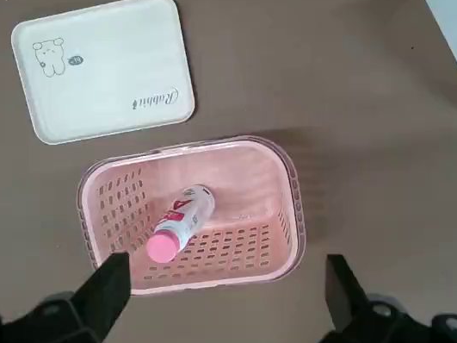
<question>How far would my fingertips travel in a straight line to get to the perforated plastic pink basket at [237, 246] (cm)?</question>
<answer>About 40.1 cm.</answer>
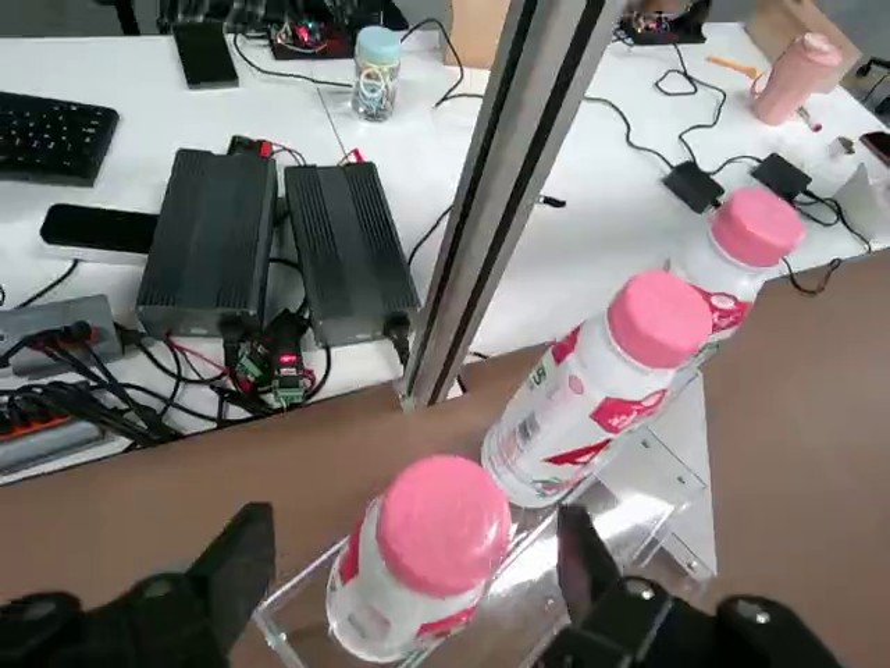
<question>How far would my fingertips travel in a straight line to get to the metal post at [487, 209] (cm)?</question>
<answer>About 24.3 cm.</answer>
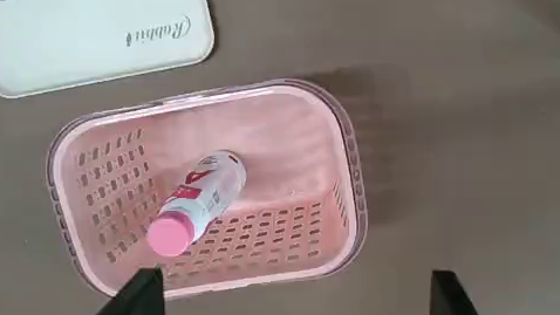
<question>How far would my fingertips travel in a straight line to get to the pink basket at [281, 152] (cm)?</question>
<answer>About 44.6 cm.</answer>
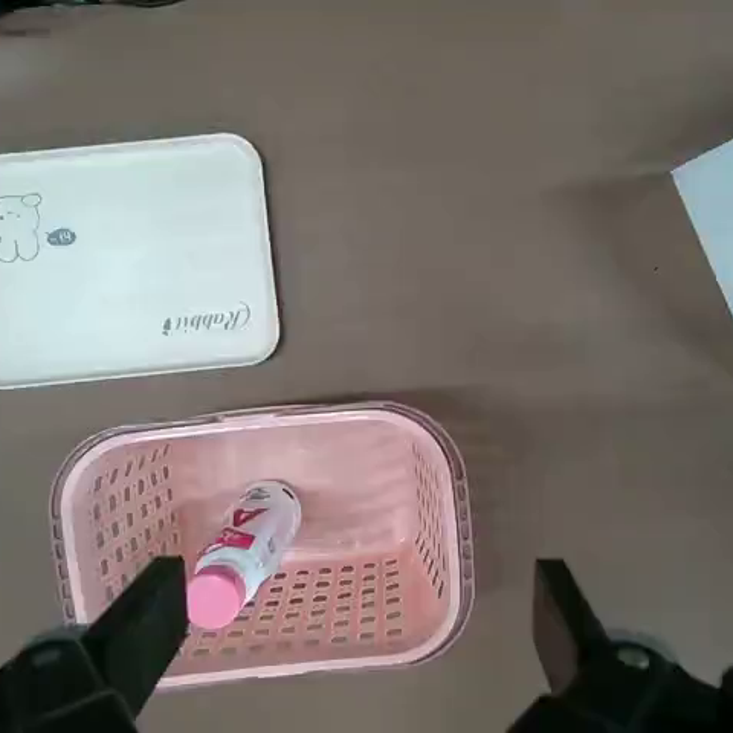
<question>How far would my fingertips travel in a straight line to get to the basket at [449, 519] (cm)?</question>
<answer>About 27.9 cm.</answer>
